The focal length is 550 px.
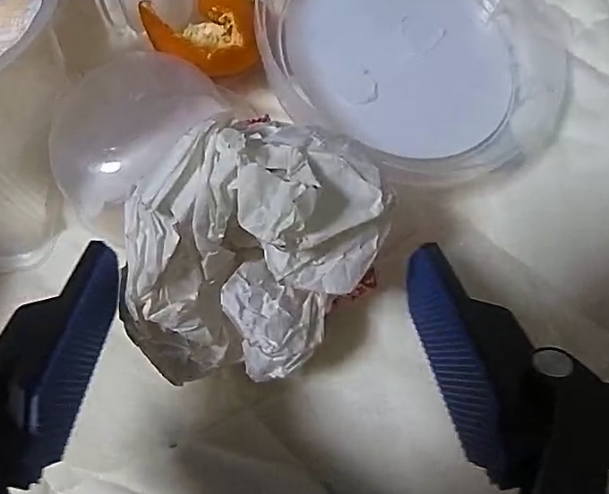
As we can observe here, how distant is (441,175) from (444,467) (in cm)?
7.9

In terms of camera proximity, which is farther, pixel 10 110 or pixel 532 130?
pixel 532 130

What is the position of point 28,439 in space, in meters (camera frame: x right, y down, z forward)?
(-0.039, 0.030, 0.070)

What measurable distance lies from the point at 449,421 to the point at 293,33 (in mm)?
113

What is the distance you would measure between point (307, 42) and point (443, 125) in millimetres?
47

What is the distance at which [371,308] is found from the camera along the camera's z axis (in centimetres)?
14.2

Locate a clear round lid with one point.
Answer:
(411, 54)

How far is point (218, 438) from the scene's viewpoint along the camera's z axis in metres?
0.135

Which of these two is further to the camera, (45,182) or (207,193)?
(45,182)

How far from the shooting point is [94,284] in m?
0.103

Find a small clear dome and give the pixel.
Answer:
[133, 143]

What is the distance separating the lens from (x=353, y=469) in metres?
0.127

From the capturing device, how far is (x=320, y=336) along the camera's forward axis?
0.118 meters

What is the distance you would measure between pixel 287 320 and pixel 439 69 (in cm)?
9.5

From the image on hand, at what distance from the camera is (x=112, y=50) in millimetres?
190

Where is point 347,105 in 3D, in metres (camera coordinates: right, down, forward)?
(0.012, -0.039, 0.149)

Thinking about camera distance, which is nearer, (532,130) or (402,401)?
(402,401)

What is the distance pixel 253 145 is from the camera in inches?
3.79

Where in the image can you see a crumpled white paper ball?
(250, 242)

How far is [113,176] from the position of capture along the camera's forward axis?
138mm
